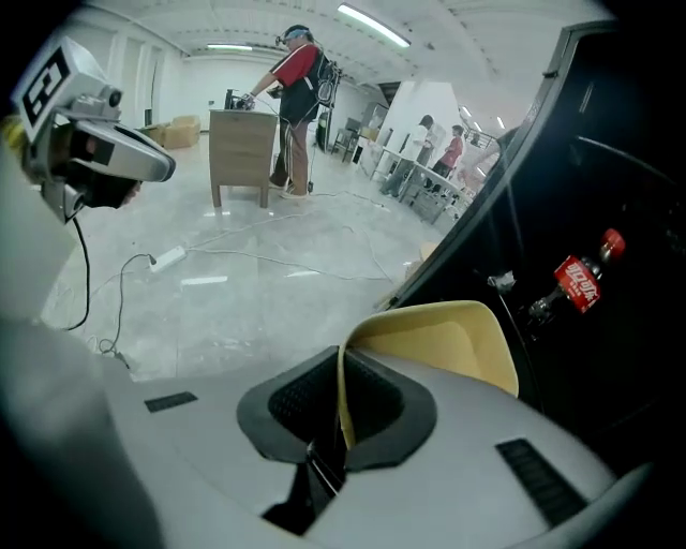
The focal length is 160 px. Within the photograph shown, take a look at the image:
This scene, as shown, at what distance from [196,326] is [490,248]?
3.126 ft

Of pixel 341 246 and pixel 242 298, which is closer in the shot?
pixel 242 298

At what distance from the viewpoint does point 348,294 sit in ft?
3.173

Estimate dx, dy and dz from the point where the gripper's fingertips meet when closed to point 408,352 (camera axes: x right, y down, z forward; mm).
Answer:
(64, 19, 23)

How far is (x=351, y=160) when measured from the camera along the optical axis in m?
3.417

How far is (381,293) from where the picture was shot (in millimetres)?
1064

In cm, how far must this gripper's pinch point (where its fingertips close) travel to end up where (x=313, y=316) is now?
72.5

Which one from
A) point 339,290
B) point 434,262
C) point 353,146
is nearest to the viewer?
point 434,262

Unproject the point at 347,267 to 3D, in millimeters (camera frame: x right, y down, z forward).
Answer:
(26, -24, 1126)

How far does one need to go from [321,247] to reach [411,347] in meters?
1.096

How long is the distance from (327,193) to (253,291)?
1584mm

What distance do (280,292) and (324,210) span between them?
1.047 m

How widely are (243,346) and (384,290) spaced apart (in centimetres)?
88.3

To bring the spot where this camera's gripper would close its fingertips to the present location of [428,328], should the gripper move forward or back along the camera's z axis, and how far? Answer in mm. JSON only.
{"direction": "forward", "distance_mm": 25}

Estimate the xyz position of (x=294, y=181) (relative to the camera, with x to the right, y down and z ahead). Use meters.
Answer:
(-0.458, -0.821, 1.350)

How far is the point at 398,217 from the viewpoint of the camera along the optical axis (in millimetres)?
2163

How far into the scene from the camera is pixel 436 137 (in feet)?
7.446

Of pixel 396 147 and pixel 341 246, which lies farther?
pixel 396 147

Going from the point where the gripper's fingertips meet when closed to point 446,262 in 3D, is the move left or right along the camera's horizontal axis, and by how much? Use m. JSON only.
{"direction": "right", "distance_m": 0.137}

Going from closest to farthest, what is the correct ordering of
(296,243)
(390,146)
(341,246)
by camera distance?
(296,243)
(341,246)
(390,146)

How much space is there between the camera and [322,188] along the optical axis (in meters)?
1.967

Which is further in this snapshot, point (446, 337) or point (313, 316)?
point (313, 316)

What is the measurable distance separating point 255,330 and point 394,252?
127.9 centimetres

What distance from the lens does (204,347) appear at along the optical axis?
1.674 feet

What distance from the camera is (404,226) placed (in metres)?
2.002

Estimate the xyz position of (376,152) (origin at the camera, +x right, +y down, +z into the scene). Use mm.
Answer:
(725, -2622, 3103)

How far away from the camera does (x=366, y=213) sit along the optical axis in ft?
6.077
